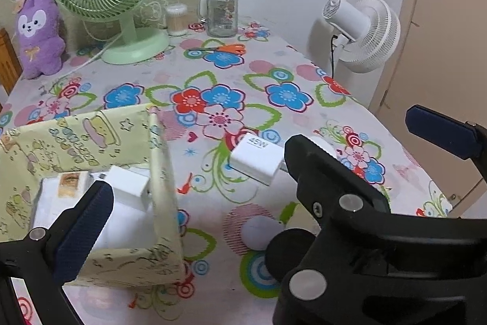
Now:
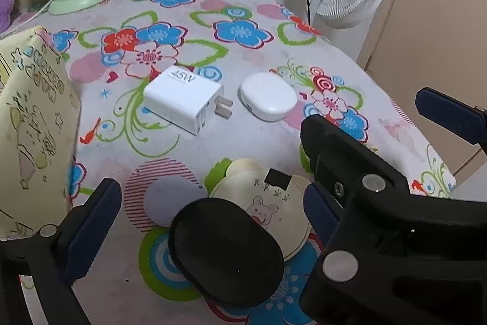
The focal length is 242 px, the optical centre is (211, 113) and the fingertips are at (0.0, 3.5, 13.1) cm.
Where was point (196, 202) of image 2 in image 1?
[283, 233]
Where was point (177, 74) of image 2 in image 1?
[253, 140]
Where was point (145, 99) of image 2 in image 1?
[230, 159]
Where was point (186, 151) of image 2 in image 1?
[264, 198]
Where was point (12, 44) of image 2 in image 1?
[122, 115]
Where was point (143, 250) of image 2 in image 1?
[242, 267]
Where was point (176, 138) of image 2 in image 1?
[255, 188]
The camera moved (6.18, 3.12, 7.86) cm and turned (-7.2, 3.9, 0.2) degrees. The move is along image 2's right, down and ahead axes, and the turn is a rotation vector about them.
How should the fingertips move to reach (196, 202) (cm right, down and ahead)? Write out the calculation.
In image 1: (283, 233)
Lens distortion: too large to triangulate
Estimated depth: about 13.3 cm
Right of the camera: about -0.9 cm
Down from the camera: about 5.1 cm
Offset = (right, down, depth) - fingertips = (-0.9, 5.1, 13.3) - (0.0, 3.5, 13.1) = (-0.9, 1.6, 0.2) cm
Would the fingertips close on that exact spot? maybe
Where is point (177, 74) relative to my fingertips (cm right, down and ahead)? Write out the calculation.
In image 1: (253, 140)
Lens distortion: small
With the camera's turn undone = (253, 140) rotated by (7.2, -3.9, -0.2) degrees = (236, 109)
Parallax in x = 236 - 177 = 59 px
Pixels from centre = 236 - 211 = 25 px
Depth = (focal length * move right - pixels from centre * move ahead) / parallax = (242 * 6.18 - 25 * 7.86) / 59 = (1495.56 - 196.5) / 59 = 1299.06 / 59 = 22.0 cm
Right of the camera: about -3.1 cm
Down from the camera: about -3.7 cm
Offset = (right, down, depth) - fingertips = (-3.1, -3.7, 22.0) - (0.0, 3.5, 13.1) = (-3.1, -7.2, 8.9) cm
Would the fingertips close on that exact spot? no
